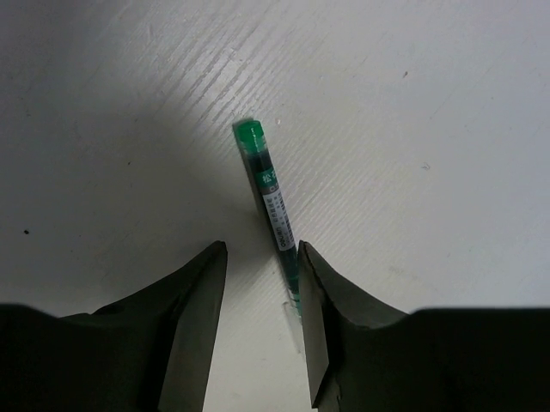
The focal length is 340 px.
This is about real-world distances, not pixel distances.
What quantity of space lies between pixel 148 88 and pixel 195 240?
6.3 cm

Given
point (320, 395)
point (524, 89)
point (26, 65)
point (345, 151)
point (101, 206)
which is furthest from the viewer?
point (524, 89)

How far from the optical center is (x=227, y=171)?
0.136m

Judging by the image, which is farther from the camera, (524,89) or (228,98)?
(524,89)

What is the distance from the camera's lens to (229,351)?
0.177 meters

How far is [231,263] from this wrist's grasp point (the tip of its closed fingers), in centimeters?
1.7

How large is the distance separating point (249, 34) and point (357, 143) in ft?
0.219

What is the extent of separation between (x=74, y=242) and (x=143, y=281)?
32 millimetres

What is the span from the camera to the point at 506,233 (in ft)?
0.759

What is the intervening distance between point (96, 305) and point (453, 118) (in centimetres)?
18.9

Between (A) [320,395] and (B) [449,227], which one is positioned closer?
(A) [320,395]

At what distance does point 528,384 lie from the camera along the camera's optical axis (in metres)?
0.030

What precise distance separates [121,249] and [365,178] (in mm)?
114

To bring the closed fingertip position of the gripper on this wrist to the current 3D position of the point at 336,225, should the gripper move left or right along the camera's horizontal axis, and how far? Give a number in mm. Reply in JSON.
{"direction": "right", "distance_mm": 37}

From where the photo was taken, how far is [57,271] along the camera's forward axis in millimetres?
127

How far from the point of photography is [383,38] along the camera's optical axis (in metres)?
0.139

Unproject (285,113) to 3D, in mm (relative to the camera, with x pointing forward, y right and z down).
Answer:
(136, 4, -39)

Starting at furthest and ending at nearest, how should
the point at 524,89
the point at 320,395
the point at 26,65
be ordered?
1. the point at 524,89
2. the point at 26,65
3. the point at 320,395

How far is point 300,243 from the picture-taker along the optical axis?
5.73 inches

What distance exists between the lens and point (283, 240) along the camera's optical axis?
0.493ft

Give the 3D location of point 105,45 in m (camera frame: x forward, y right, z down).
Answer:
(0.104, -0.053, -0.052)

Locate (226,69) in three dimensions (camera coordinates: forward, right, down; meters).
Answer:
(0.121, -0.018, -0.051)

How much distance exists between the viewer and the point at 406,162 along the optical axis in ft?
0.559

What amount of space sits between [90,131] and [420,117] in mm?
143

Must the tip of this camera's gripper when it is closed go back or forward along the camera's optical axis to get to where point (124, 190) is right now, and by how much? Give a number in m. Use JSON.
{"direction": "back", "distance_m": 0.025}

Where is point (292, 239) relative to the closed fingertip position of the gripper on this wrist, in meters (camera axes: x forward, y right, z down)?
(0.004, 0.014, -0.004)

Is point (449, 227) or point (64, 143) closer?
point (64, 143)
